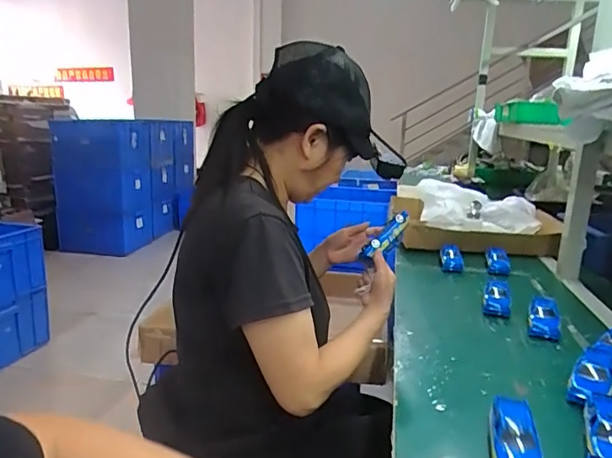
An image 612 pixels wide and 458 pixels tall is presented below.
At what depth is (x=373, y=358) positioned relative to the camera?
1187mm

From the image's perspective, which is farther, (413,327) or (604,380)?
(413,327)

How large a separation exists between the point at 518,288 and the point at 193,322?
78.8cm

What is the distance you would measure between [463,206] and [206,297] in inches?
43.89

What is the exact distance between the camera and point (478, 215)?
147.9 centimetres

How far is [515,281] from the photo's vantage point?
1.200 meters

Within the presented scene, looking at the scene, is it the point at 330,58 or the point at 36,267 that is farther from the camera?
the point at 36,267

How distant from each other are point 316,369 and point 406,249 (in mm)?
811

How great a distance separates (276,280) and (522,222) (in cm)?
115.7

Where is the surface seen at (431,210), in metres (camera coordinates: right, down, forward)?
(0.422, -0.061, 1.637)

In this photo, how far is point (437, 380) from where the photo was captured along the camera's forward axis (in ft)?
2.422

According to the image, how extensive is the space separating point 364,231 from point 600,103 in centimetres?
45.6

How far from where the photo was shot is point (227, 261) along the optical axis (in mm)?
687

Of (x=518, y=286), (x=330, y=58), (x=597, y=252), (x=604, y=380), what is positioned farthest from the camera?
(x=597, y=252)

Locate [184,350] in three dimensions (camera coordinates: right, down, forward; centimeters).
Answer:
(-20.8, 20.8, 83.0)

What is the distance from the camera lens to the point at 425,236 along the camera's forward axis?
141.0 cm

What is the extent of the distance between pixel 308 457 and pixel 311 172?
543 millimetres

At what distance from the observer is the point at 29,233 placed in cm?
243.2

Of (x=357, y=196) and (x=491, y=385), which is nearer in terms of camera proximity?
(x=491, y=385)

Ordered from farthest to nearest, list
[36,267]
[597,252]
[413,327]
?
[36,267] → [597,252] → [413,327]

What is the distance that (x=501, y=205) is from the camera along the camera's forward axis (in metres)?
1.578

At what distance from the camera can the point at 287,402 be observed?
2.336ft

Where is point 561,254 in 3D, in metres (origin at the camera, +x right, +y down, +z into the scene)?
(0.639, 0.064, 1.211)
